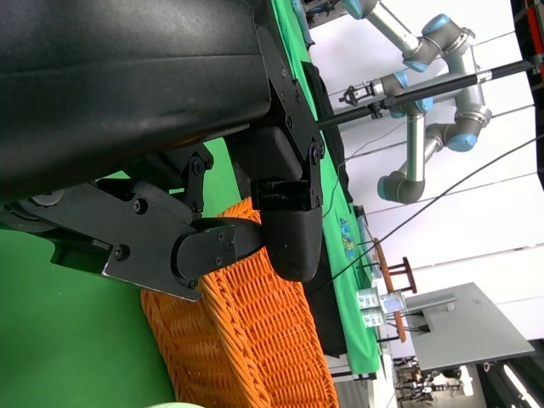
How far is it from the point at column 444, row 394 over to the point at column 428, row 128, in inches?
169.3 in
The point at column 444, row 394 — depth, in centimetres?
436.5 cm
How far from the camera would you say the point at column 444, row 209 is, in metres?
1.846 m
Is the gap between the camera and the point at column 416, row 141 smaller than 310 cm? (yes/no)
Yes
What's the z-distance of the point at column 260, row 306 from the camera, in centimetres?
38.9 cm
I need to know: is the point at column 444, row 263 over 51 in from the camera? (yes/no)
Yes
